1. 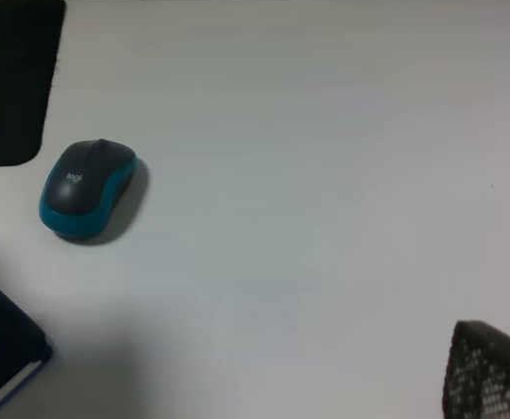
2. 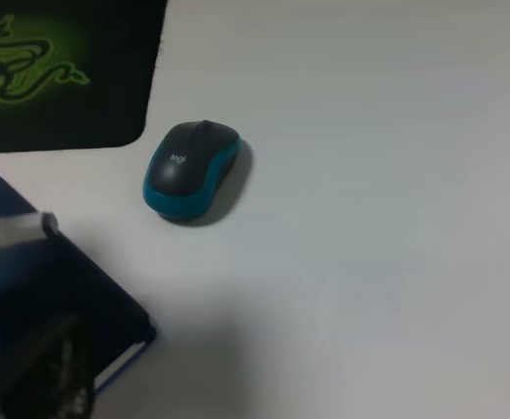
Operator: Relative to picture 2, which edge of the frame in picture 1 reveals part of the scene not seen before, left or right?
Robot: right
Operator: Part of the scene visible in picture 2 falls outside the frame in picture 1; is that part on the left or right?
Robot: left
